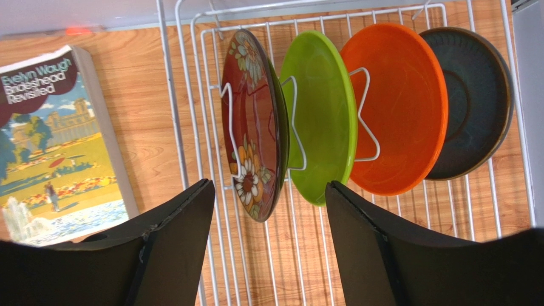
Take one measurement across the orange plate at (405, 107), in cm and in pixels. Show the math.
Actual size ≈ 13.0 cm
Edge pixels: (390, 23), (403, 192)
Size in pixels = sqrt((403 - 390)^2 + (192 - 23)^2) = 169 px
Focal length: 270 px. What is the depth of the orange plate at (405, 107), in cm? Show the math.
Distance = focal length * actual size / size in pixels = 270 * 13.0 / 169 = 20.8 cm
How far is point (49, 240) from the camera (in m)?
0.289
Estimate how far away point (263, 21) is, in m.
0.319
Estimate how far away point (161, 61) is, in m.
0.315
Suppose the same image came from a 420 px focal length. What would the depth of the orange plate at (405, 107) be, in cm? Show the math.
Distance = focal length * actual size / size in pixels = 420 * 13.0 / 169 = 32.3 cm
